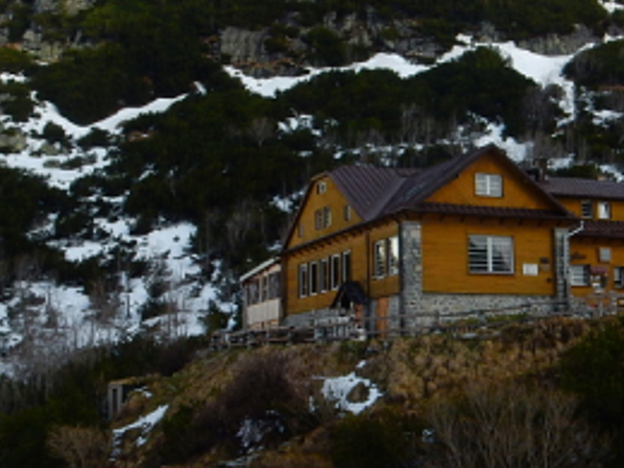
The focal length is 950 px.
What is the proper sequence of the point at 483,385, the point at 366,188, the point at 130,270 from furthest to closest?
the point at 130,270
the point at 366,188
the point at 483,385

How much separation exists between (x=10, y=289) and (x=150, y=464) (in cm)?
4198

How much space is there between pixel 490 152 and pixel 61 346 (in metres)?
36.3

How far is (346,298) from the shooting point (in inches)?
1392

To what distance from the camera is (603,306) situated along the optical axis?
30.4m

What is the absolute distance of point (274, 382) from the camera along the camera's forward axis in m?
31.4

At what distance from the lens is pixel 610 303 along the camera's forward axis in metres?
31.8

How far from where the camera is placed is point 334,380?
29.9 metres

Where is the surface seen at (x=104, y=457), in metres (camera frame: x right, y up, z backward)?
(-7.21, -7.85, -34.94)

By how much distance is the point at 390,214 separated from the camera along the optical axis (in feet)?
106

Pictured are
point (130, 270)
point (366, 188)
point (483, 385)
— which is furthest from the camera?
point (130, 270)

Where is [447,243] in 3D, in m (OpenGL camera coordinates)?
(4.70, -0.33, -32.37)

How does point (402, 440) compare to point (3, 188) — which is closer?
point (402, 440)

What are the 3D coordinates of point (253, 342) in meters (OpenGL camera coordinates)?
(-2.17, -4.13, -37.11)

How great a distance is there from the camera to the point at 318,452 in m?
27.8

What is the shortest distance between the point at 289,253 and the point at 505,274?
12267 millimetres

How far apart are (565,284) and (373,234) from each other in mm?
7169

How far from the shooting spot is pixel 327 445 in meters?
27.7

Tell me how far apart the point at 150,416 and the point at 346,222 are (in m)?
10.2

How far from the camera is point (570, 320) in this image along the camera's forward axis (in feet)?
90.1

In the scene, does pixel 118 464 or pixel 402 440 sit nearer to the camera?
pixel 402 440

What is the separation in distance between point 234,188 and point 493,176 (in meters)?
45.1

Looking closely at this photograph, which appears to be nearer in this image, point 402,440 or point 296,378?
point 402,440
